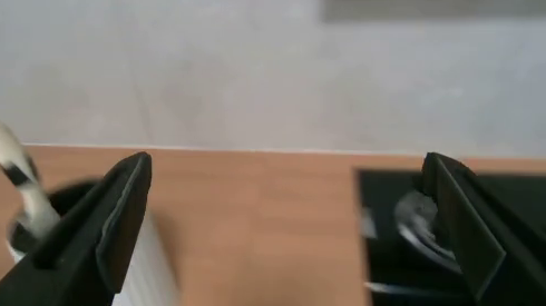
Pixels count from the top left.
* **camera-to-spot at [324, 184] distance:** 76.4 cm
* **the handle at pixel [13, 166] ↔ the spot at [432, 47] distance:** 71.8 cm
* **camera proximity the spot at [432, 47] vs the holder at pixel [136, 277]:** the holder at pixel [136, 277]
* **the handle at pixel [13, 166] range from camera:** 37.1 cm
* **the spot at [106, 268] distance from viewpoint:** 8.3 cm
